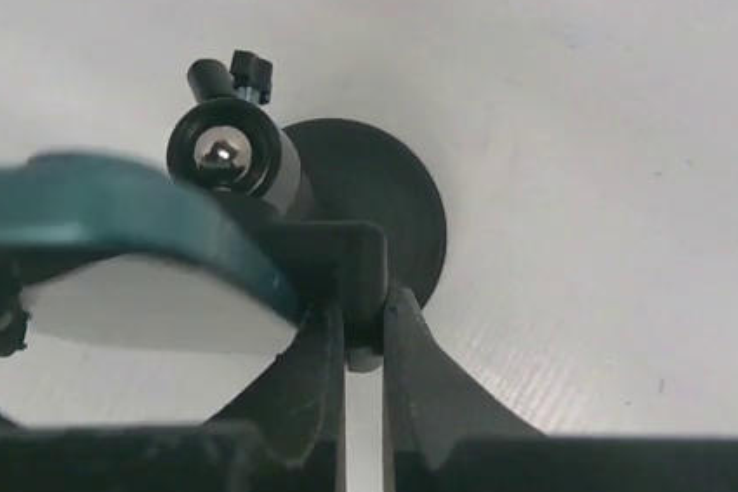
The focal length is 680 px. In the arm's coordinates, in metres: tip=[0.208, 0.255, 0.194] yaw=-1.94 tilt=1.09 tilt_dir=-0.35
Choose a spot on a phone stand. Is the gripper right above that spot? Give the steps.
Phone stand: pixel (396, 212)
Spot straight below the gripper: (365, 301)
Offset right in the picture ≈ 0.005 m
Offset up in the picture ≈ 0.054 m
Picture right, in the arm's axes = (cos(yaw), sin(yaw)) = (cos(-1.94), sin(-1.94)) = (-0.361, -0.933)
Picture up, in the arm's axes = (-sin(yaw), cos(yaw)) = (0.933, -0.361)
Move = offset right · picture right + offset up · picture up = 0.005 · (-0.361, -0.933) + 0.054 · (0.933, -0.361) = (0.049, -0.024) m
New position = tip + move = (0.208, 0.255) + (0.049, -0.024) = (0.257, 0.231) m
Distance to move = √(0.049² + (-0.024)²) = 0.055 m
Lined up (within 0.02 m)? 0.055 ≥ 0.02, so no
